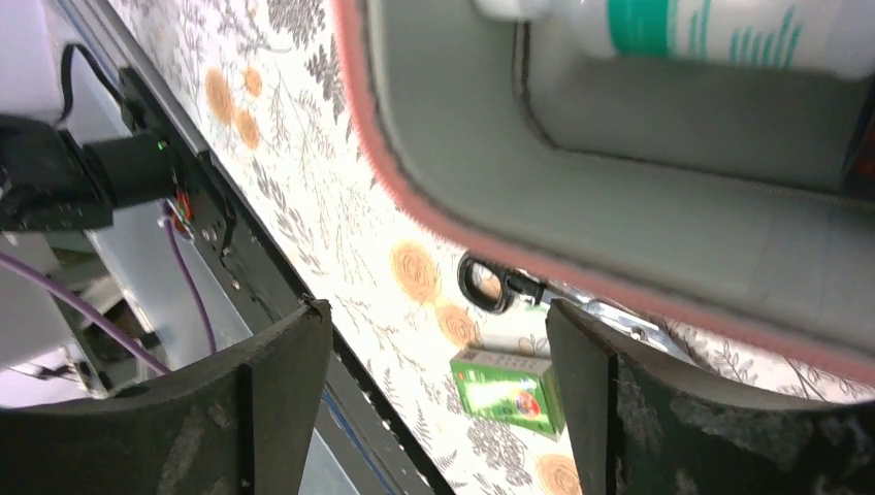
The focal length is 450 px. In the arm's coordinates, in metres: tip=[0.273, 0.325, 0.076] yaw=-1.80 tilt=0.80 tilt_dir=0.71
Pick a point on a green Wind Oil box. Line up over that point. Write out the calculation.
Green Wind Oil box: at (506, 382)
Going straight down, the gripper lands at: (544, 240)
Offset right in the image ≈ -0.005 m
Offset up in the image ≈ -0.074 m
Image right, in the arm's axes = (cos(yaw), sin(yaw)) = (cos(-1.80), sin(-1.80)) = (-0.227, -0.974)
Image up, in the arm's axes = (-sin(yaw), cos(yaw)) = (0.974, -0.227)
Move = offset right × image right + offset up × image up = -0.005 × (-0.227, -0.974) + (-0.074) × (0.974, -0.227) = (-0.071, 0.022) m
Goal = tip + move = (0.273, 0.325) + (-0.071, 0.022) = (0.202, 0.347) m
Distance to move = √((-0.071)² + 0.022²) = 0.074 m
Lined up already (within 0.02 m)? 0.074 ≥ 0.02, so no
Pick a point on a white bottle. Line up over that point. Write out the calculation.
White bottle: at (800, 35)
Going straight down, the gripper lands at: (544, 240)
Offset right in the image ≈ 0.076 m
Offset up in the image ≈ 0.081 m
Image right, in the arm's axes = (cos(yaw), sin(yaw)) = (cos(-1.80), sin(-1.80)) = (-0.227, -0.974)
Image up, in the arm's axes = (-sin(yaw), cos(yaw)) = (0.974, -0.227)
Move = offset right × image right + offset up × image up = 0.076 × (-0.227, -0.974) + 0.081 × (0.974, -0.227) = (0.062, -0.092) m
Goal = tip + move = (0.273, 0.325) + (0.062, -0.092) = (0.335, 0.233) m
Distance to move = √(0.062² + (-0.092)²) = 0.111 m
Lined up already (within 0.02 m)? 0.111 ≥ 0.02, so no
